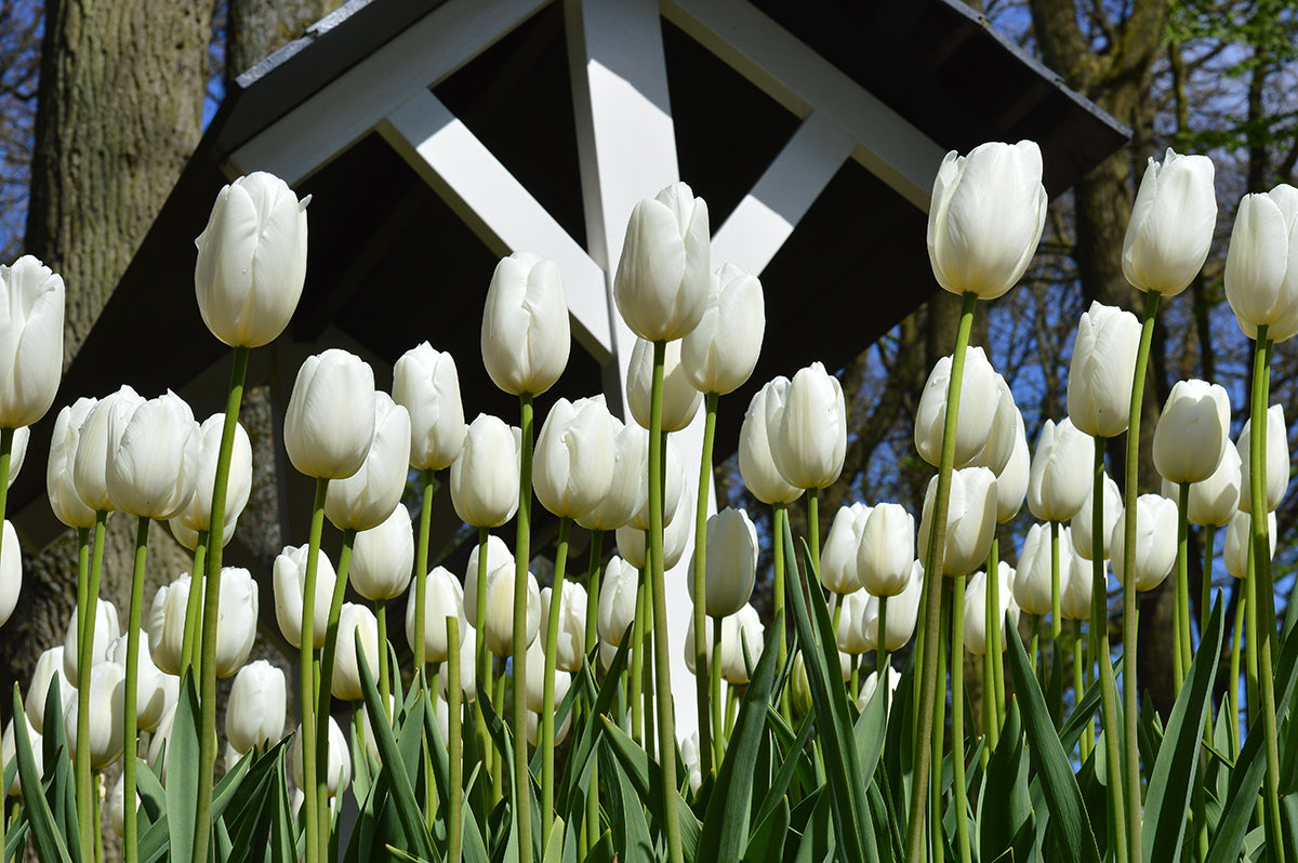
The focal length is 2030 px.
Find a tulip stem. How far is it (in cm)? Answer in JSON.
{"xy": [703, 579], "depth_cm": 93.8}
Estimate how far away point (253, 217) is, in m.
0.878
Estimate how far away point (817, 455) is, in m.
1.021
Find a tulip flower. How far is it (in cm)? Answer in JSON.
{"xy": [252, 261], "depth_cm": 87.5}
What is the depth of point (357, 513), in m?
0.978
